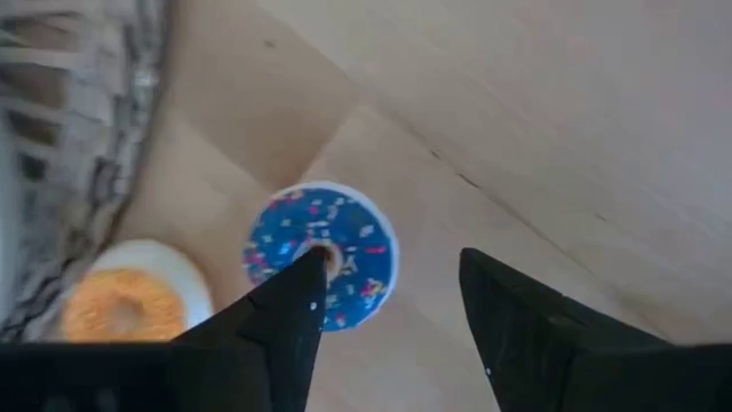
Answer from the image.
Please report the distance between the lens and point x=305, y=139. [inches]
5.2 inches

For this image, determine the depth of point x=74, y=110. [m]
0.135 metres

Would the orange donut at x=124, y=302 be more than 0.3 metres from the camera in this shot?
no

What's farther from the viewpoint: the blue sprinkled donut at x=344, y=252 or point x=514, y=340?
the blue sprinkled donut at x=344, y=252

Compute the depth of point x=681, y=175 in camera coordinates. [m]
0.118 metres

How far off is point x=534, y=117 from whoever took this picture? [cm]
12.0 centimetres

